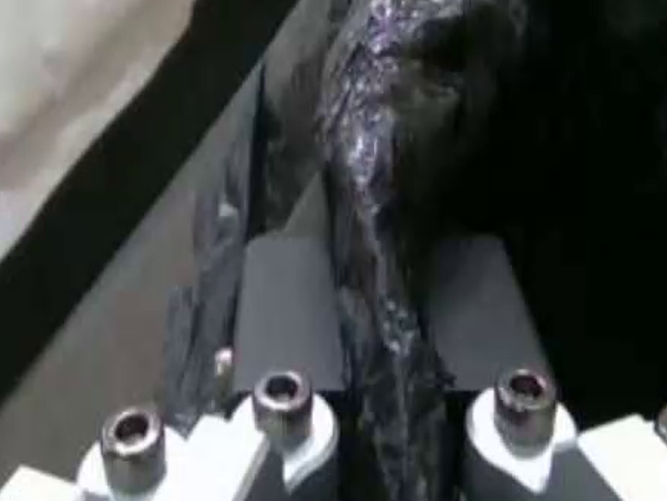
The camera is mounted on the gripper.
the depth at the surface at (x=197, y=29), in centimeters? 74.4 cm.
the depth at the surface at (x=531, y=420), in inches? 3.7 in.
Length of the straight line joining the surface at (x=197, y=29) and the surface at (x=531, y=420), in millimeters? 695 mm.
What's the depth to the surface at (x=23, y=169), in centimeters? 47.6 cm.
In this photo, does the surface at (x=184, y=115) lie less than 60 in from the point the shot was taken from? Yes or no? Yes.
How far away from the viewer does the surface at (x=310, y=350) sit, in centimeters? 10.7 cm.
